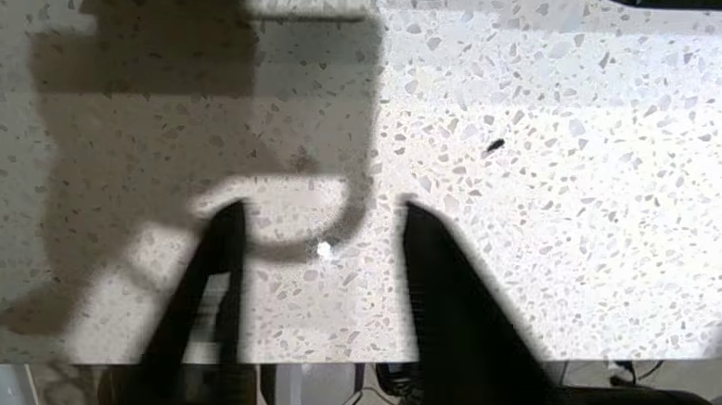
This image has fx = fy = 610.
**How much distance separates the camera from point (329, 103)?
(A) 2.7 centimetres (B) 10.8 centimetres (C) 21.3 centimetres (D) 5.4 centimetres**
C

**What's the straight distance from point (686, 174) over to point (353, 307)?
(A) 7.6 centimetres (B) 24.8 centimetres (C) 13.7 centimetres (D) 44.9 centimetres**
C

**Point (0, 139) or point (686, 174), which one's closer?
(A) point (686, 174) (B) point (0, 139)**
B

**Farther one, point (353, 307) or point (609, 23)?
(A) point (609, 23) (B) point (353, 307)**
B

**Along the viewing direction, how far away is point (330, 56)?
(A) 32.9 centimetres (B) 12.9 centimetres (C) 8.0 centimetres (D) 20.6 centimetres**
D

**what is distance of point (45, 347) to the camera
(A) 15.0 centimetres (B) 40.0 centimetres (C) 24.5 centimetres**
C

